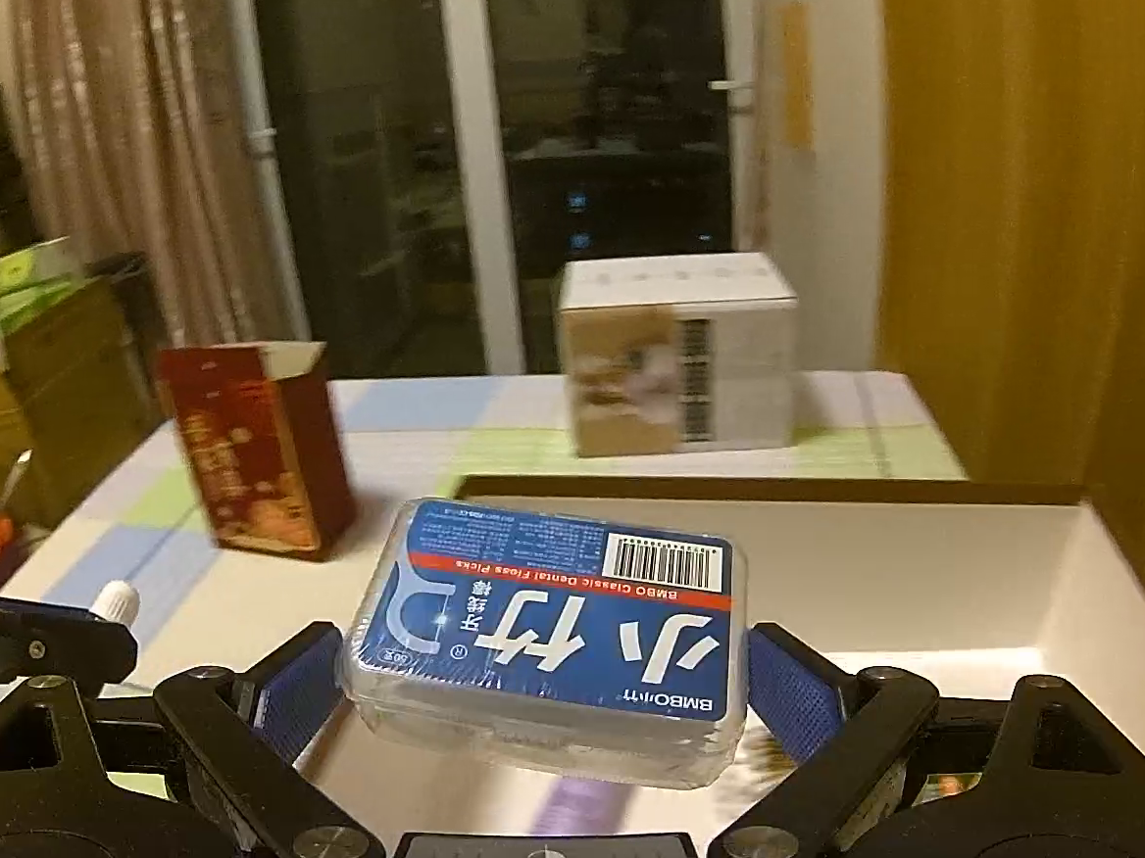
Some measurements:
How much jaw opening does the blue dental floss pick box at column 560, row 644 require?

4.9 cm.

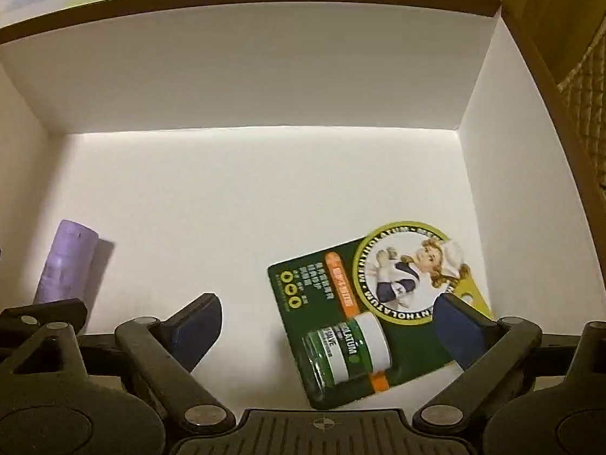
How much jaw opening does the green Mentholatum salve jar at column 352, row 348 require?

3.8 cm.

